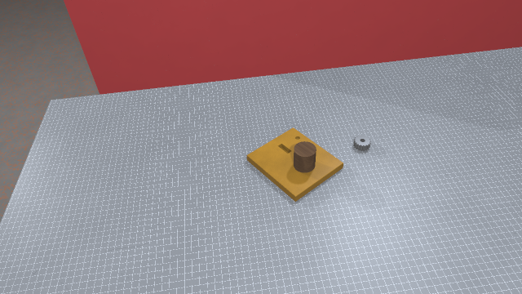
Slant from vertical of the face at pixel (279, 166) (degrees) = 90 deg
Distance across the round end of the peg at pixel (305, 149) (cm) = 3 centimetres
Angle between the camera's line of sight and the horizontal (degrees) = 43 deg
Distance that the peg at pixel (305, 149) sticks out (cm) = 3 centimetres
